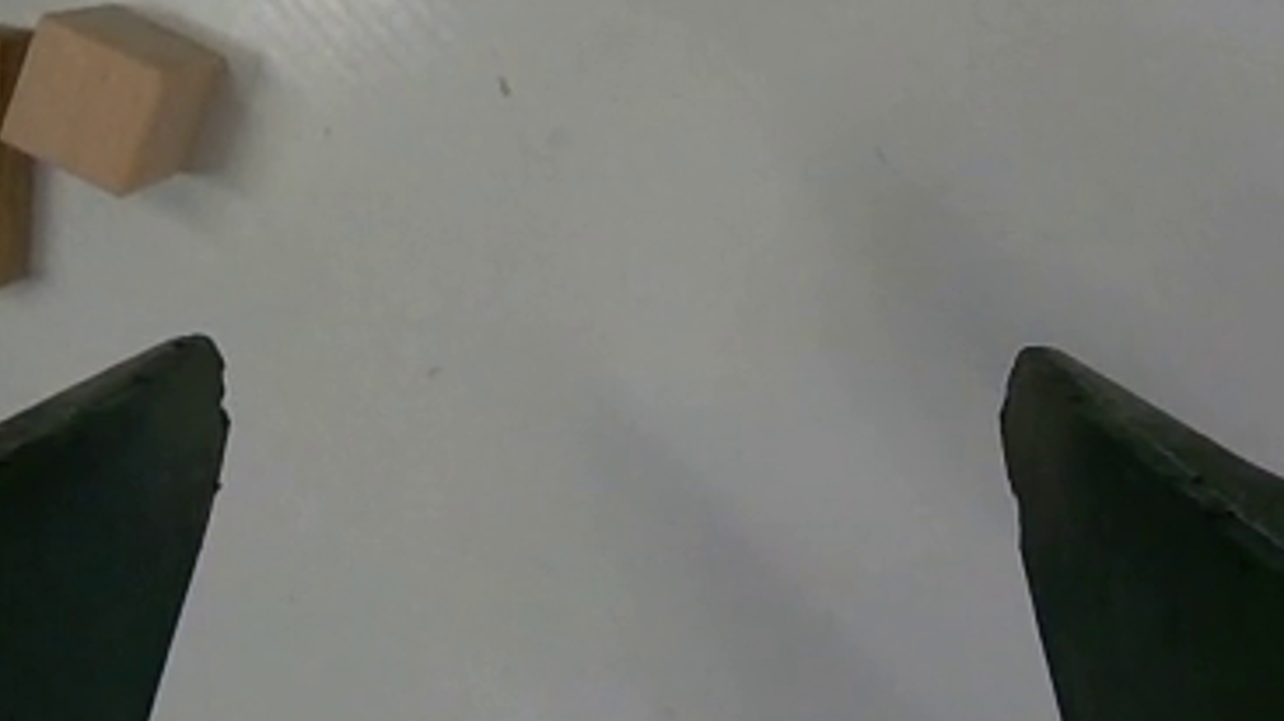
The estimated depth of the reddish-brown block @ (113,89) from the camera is eleven inches.
